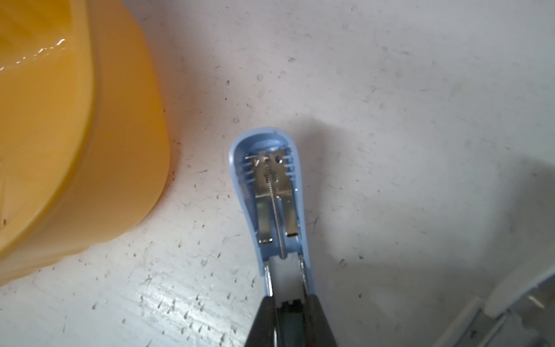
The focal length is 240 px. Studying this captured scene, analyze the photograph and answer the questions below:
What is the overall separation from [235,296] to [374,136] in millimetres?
107

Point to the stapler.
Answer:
[274,191]

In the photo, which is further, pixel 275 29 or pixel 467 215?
pixel 275 29

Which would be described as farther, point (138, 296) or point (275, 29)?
point (275, 29)

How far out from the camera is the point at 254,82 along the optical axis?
143 mm

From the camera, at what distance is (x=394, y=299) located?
0.354 ft

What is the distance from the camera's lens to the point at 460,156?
116 millimetres

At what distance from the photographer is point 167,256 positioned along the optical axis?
13.0 cm

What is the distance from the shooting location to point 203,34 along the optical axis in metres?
0.16

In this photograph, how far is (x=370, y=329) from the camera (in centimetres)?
10.7

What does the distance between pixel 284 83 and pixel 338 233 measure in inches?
3.39

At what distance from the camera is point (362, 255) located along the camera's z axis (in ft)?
0.37

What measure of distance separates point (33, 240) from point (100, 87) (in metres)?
0.05

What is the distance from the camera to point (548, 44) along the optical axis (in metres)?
0.12

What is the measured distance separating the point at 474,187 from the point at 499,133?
3.0cm

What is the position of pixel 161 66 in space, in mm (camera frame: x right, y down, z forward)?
(-75, -65, 157)

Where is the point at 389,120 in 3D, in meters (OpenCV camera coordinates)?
(0.061, -0.027, 0.125)
